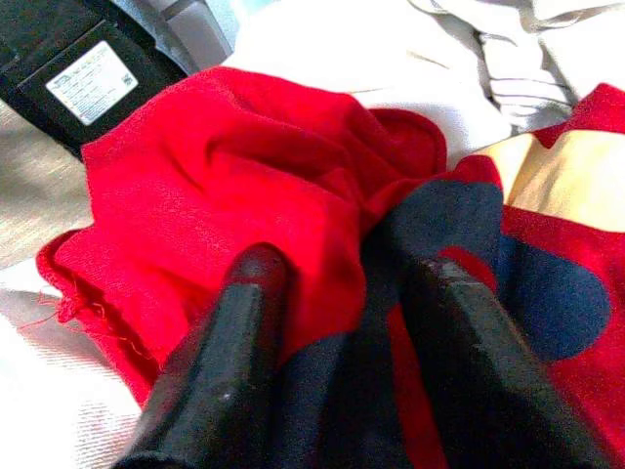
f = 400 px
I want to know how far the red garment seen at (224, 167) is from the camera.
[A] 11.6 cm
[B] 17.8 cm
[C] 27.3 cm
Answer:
A
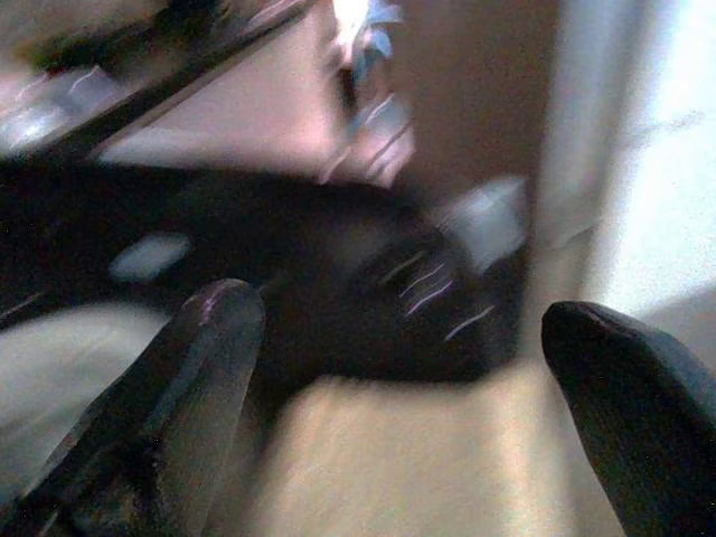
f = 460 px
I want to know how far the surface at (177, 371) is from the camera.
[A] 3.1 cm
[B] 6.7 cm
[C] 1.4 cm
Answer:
B
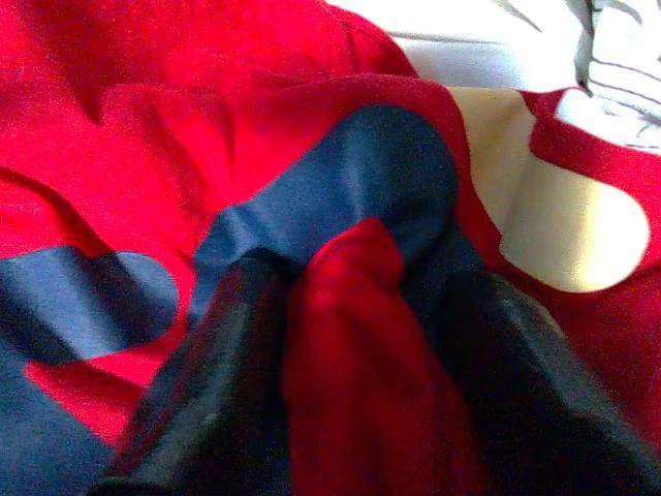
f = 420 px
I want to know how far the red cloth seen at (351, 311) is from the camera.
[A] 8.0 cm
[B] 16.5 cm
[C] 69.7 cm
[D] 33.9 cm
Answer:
A
